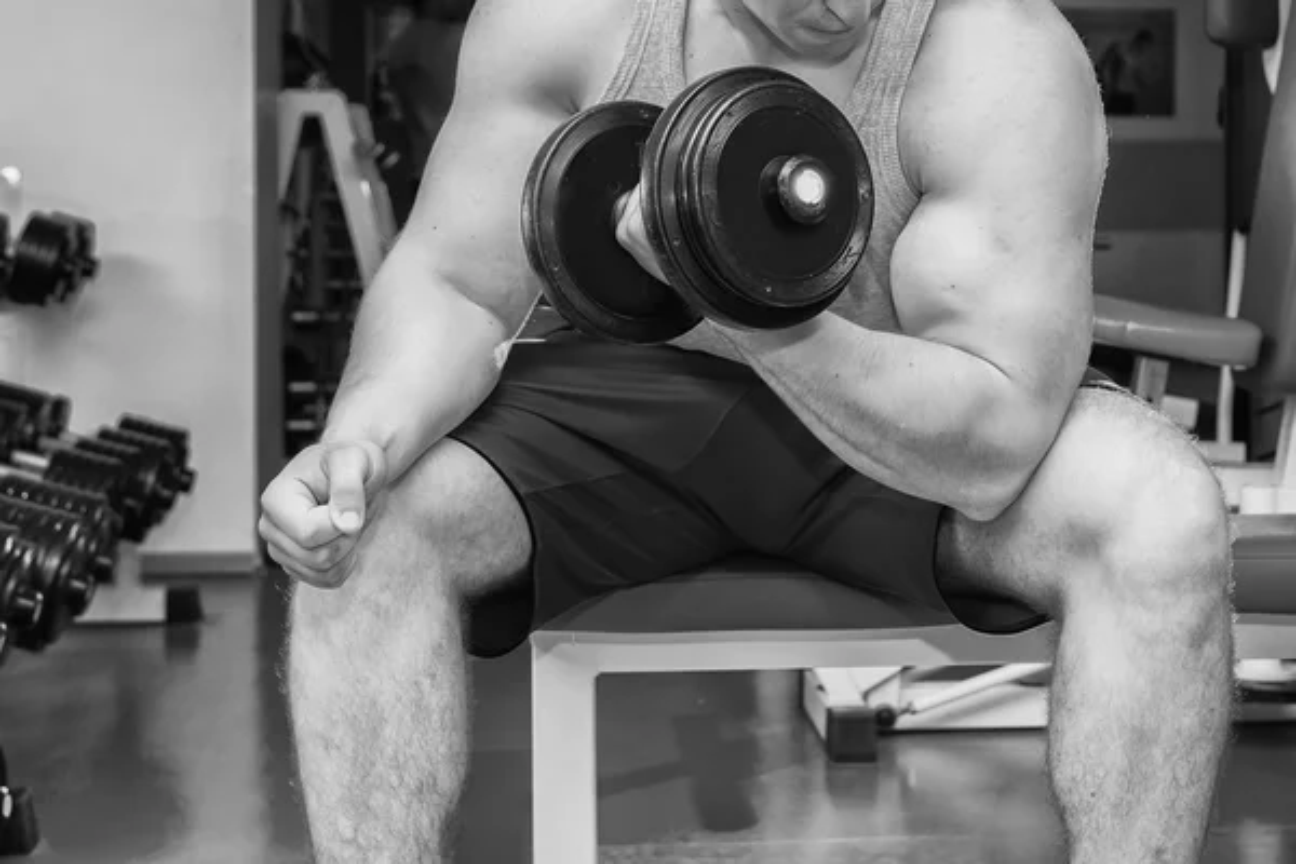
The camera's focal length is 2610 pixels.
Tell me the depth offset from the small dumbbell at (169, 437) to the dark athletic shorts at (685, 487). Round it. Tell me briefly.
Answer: Estimated -8 feet.
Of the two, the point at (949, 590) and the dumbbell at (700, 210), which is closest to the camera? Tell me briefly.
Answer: Closer: the dumbbell at (700, 210)
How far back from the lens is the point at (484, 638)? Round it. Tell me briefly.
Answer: The point at (484, 638) sits about 7 feet away.
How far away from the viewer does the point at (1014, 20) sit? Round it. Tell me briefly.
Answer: I'd say 7 feet.
